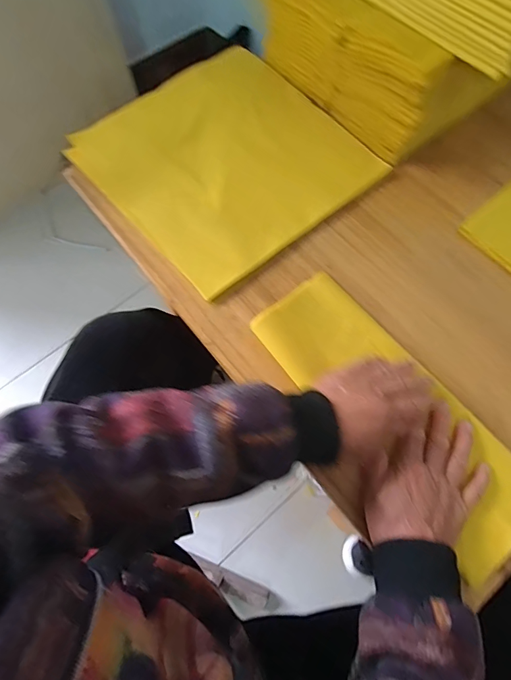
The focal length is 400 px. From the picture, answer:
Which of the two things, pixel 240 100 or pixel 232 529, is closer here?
pixel 240 100

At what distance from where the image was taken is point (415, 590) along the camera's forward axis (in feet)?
0.95

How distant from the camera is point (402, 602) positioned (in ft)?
0.94

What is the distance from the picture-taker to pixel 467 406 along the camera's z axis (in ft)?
1.36

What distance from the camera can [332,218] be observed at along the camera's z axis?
0.50m

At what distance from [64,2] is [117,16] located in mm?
144

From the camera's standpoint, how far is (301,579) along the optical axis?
0.74 meters

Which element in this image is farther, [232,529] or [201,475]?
[232,529]

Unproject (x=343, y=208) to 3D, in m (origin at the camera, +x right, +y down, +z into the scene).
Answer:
(0.111, -0.167, 0.501)

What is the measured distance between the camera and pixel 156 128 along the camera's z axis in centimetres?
53.0

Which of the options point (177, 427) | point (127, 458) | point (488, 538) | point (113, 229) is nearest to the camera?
point (127, 458)

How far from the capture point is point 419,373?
400mm

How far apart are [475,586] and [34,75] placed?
3.967ft

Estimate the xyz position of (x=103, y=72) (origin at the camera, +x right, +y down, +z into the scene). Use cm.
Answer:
(-40.0, -70.6, 104.6)

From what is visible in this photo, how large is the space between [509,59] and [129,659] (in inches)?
23.21

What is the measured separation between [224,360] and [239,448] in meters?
0.16

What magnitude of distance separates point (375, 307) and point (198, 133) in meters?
0.33

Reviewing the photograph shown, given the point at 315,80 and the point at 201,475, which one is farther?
the point at 315,80

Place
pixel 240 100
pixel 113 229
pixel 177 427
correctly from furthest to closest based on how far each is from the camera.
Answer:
pixel 240 100
pixel 113 229
pixel 177 427

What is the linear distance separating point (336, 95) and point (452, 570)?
1.840 ft

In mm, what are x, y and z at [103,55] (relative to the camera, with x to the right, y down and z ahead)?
(-392, -735, 1024)

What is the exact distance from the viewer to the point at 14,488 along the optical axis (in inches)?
8.49

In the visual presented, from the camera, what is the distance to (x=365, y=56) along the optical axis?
46.4 cm
